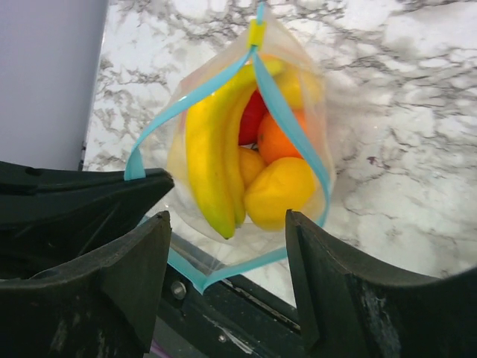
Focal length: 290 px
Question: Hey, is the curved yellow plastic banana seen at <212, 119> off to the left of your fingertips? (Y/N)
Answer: Y.

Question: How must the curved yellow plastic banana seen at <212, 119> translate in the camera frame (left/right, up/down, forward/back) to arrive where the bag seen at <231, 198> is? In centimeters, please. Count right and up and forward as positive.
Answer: [+1.5, -7.0, +3.1]

